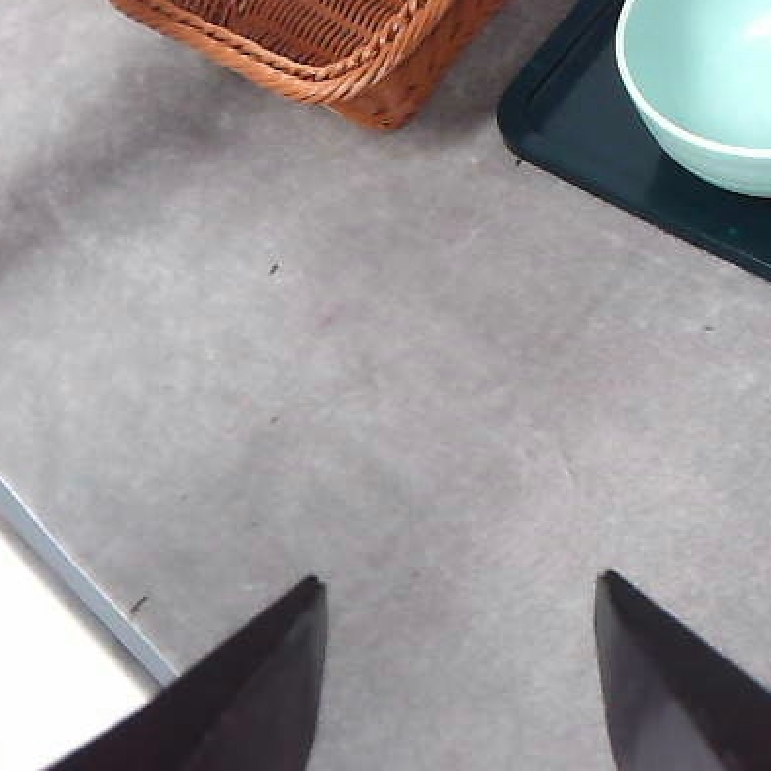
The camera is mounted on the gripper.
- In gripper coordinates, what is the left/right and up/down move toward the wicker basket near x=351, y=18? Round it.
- Shift 0.05 metres left and 0.09 metres up.
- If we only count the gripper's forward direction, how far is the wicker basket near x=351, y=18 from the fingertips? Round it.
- I'd say 0.38 metres.
